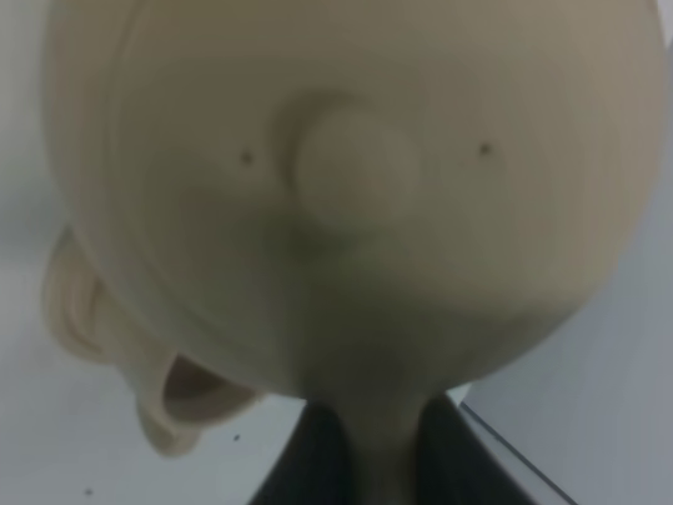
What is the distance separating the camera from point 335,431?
0.341 feet

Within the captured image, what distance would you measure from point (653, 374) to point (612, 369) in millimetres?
29

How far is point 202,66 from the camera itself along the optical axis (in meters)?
0.10

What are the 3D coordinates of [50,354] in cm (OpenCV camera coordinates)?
(-8.4, 3.0, 22.5)

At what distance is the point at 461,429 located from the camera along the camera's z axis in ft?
0.34

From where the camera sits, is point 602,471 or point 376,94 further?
point 602,471

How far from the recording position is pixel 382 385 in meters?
0.11

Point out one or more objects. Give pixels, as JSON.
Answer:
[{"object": "brown teapot", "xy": [352, 176]}]

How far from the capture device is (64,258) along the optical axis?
0.676 feet

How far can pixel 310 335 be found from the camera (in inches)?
4.32

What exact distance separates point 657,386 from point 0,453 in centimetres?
45.7

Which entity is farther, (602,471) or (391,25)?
(602,471)

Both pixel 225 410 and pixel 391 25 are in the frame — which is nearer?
pixel 391 25

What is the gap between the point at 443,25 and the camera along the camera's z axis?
0.10m

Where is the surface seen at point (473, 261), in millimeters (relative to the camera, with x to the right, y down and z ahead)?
(19, 1, 105)

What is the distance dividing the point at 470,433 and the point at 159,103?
2.35 inches

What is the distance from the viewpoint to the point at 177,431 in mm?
230

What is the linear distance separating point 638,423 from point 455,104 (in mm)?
525
